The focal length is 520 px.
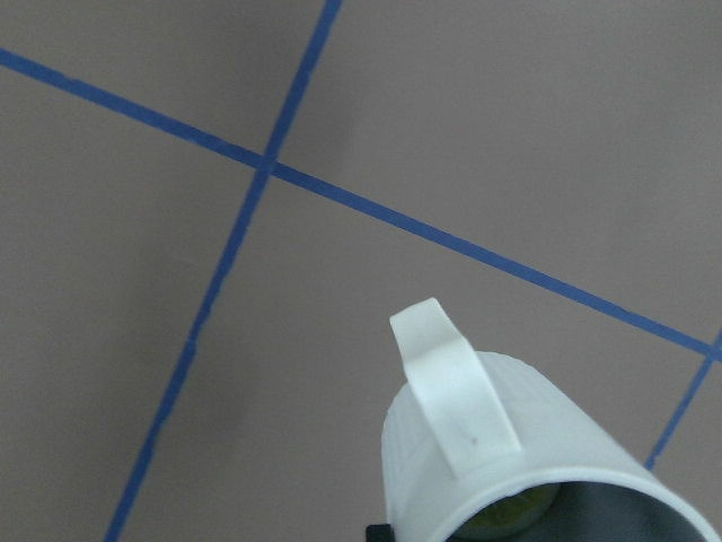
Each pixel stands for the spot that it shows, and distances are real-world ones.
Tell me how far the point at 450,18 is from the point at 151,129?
0.21 metres

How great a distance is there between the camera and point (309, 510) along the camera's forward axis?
0.41 m

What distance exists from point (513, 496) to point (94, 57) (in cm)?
33.8

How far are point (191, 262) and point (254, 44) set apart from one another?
150 mm

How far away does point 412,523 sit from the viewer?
5.19 inches

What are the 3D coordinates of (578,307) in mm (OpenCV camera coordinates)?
(169, 26, 410)

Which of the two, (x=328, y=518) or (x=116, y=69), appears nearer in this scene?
(x=116, y=69)

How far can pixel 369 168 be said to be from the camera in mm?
365

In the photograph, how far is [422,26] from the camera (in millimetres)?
351

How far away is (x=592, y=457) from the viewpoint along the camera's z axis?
14.4cm

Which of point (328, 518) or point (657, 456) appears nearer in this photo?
point (328, 518)

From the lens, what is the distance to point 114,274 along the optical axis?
13.99 inches

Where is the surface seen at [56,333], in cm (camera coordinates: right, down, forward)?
(-20.8, 4.1, 35.8)

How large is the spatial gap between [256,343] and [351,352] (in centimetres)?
7.0

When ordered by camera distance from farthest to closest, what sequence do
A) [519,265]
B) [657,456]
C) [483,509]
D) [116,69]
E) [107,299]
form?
[657,456] > [519,265] > [107,299] > [116,69] > [483,509]

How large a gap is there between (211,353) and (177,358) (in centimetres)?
2.4

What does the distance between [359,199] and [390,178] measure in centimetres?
2.6

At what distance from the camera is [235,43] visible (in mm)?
337

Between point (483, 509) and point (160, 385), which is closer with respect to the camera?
point (483, 509)

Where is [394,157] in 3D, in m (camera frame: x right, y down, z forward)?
(0.023, -0.081, 0.366)

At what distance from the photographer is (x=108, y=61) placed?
0.33m

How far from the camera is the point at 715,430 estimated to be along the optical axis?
0.45 metres

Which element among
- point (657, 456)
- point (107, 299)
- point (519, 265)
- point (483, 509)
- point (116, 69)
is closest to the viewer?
point (483, 509)
